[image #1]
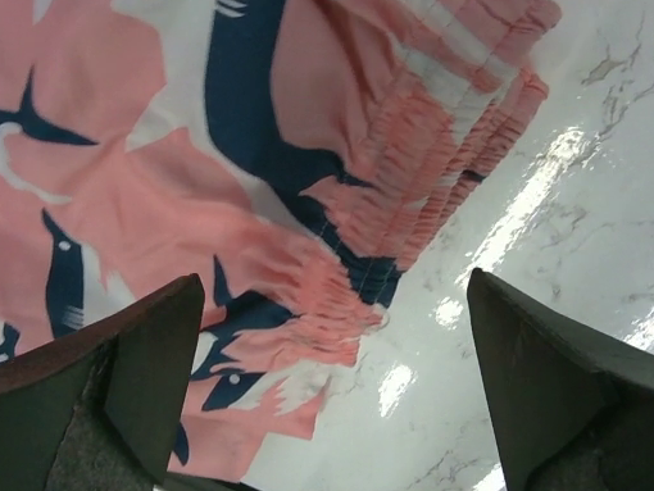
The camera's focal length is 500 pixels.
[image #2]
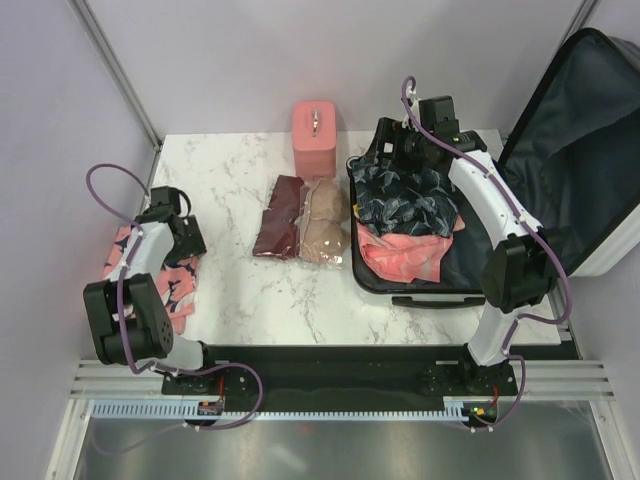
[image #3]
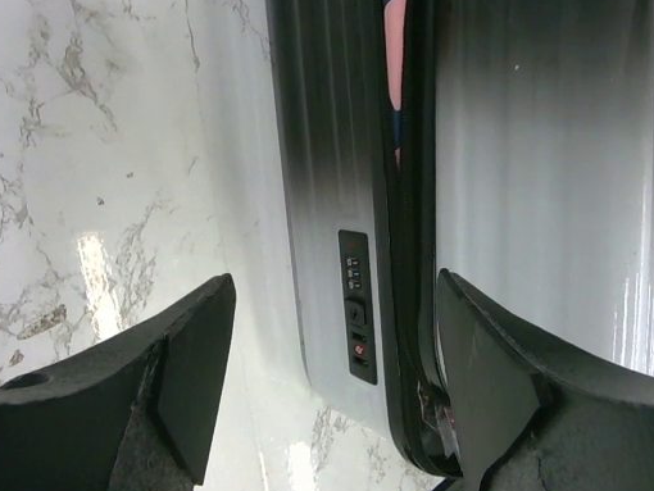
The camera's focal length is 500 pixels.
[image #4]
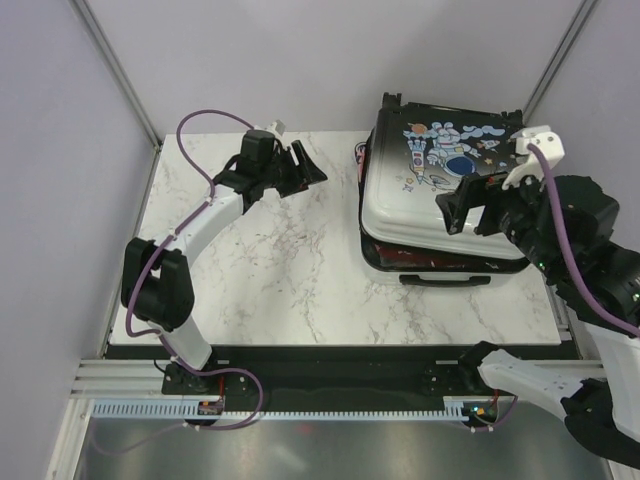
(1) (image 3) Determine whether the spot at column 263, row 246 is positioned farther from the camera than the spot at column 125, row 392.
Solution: Yes
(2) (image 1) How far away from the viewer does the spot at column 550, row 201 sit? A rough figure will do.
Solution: Maybe 19 centimeters.
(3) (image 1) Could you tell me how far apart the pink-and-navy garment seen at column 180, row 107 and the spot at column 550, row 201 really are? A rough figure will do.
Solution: Close to 14 centimeters.
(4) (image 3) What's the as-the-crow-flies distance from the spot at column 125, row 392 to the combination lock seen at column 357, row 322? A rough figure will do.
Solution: 25 centimeters or so.
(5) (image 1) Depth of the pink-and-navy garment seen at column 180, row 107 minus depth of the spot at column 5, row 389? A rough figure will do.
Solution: My estimate is 9 centimeters.
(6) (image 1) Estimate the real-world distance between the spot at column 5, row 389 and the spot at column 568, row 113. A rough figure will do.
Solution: My estimate is 17 centimeters.
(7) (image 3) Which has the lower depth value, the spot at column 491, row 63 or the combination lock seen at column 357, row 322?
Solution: the spot at column 491, row 63
